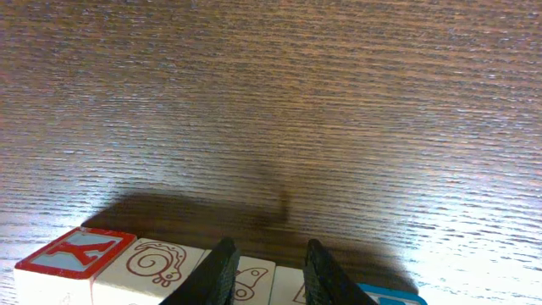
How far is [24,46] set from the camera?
0.108 m

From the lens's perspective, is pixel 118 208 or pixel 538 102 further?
pixel 118 208

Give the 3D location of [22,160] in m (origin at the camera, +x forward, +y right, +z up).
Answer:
(0.121, -0.110, -0.004)

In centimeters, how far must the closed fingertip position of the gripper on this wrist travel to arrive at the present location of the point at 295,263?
2.6

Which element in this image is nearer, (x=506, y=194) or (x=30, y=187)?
(x=506, y=194)

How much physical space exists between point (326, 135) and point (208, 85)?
47 mm

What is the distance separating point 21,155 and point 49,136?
1.8 centimetres

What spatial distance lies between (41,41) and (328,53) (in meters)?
0.111

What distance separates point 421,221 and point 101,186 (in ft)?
0.435

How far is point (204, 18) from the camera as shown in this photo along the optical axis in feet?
0.317

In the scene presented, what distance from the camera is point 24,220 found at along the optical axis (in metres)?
0.129

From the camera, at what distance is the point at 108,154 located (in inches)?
4.52

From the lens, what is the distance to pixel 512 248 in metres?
0.102

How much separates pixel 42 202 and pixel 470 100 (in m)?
0.180

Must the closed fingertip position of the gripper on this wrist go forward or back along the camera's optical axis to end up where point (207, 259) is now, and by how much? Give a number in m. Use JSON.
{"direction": "back", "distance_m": 0.020}

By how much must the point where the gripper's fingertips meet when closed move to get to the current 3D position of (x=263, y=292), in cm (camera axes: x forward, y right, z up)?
(0.5, -0.2, -1.6)

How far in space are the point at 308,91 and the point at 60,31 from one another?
9.8cm

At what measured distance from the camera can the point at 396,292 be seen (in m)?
0.110

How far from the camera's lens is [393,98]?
0.095 meters

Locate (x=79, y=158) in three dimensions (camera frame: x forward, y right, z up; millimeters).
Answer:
(117, -81, -3)

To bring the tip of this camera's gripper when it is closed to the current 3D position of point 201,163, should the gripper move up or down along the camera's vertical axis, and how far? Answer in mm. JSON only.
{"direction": "up", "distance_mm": 30}

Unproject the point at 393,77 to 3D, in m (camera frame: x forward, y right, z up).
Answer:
(0.093, 0.043, 0.025)

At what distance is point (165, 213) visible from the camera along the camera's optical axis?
0.387 ft

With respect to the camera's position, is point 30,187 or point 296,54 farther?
point 30,187

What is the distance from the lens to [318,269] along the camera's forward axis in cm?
7.1
